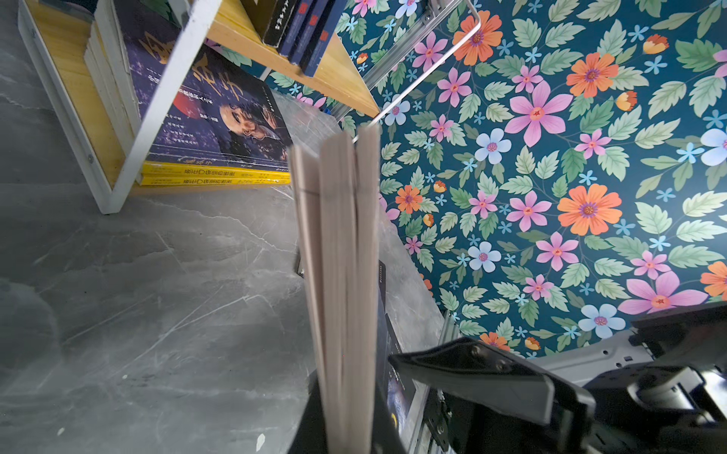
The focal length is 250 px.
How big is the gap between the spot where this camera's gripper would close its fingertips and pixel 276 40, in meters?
0.202

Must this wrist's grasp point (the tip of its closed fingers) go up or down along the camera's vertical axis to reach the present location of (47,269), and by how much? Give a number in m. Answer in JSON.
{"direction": "up", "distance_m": 0.022}

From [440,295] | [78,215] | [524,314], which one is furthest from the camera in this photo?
[440,295]

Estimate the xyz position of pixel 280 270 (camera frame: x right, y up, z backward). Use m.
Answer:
(-0.101, -0.055, -0.375)

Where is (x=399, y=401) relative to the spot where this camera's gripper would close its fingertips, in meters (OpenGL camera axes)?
(0.085, -0.215, -0.327)

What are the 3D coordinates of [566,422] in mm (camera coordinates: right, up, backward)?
(117, -96, -136)

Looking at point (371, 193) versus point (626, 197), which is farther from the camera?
point (626, 197)

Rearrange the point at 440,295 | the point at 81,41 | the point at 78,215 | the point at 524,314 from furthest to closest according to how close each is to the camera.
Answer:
the point at 440,295 → the point at 524,314 → the point at 81,41 → the point at 78,215

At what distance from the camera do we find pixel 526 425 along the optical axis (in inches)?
5.72

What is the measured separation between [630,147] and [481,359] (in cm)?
73.1

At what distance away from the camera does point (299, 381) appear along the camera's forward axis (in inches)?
12.53

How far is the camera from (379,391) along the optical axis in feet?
0.243

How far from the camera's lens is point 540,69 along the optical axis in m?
0.626

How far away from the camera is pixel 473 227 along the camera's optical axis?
76.3 centimetres

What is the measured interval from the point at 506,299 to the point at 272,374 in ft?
2.358

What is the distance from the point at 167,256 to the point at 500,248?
0.786 meters

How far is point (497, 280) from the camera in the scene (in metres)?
0.754

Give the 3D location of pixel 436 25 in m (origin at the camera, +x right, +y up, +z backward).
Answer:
(0.248, 0.539, -0.715)

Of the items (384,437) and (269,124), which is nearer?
(384,437)

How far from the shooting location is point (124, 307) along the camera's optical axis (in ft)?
0.731

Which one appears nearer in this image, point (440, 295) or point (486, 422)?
point (486, 422)

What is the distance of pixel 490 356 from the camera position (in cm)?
16.5

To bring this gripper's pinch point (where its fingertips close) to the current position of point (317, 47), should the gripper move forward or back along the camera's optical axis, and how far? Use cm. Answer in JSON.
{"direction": "forward", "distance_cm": 10.1}

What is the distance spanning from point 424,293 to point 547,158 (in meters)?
0.461

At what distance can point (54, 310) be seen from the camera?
19.1 centimetres

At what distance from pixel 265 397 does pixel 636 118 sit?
2.884 feet

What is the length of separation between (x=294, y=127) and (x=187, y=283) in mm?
430
